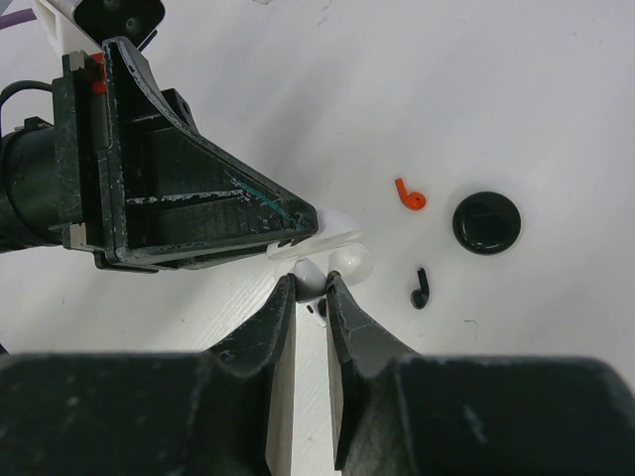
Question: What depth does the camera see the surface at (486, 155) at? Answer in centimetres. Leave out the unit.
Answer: 31.3

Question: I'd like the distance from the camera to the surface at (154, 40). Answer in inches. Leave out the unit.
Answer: 15.5

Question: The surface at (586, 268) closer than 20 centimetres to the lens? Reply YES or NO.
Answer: NO

